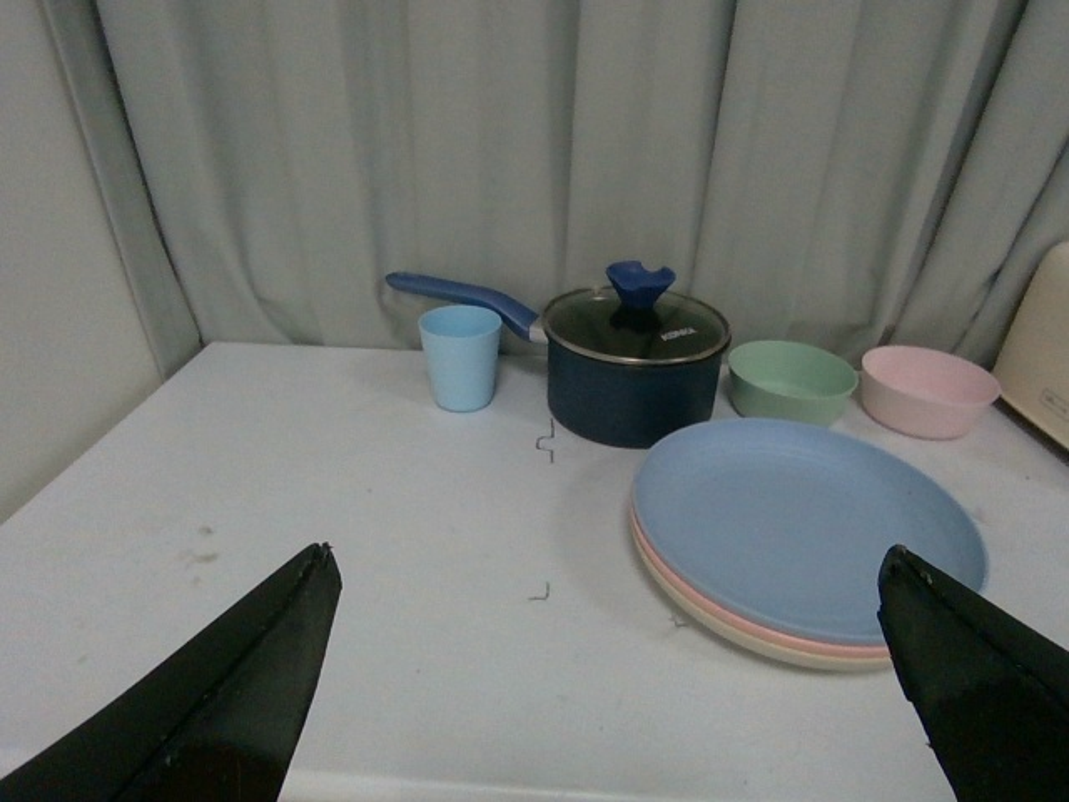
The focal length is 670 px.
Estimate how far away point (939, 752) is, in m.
0.09
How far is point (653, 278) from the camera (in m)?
0.57
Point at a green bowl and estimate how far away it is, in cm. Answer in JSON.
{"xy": [792, 375], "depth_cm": 67.6}
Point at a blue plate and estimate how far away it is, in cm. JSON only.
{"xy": [777, 517], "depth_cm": 48.8}
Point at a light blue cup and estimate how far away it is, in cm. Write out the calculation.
Pixel: (443, 335)
Endpoints: (460, 304), (460, 411)
Size in the image = 411 - 304 = 107 px
Physical size ≈ 10.4 cm
Distance from the camera = focal length * physical size / size in the image = 670 * 10.4 / 107 = 65.1 cm
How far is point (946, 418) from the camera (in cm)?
59.6
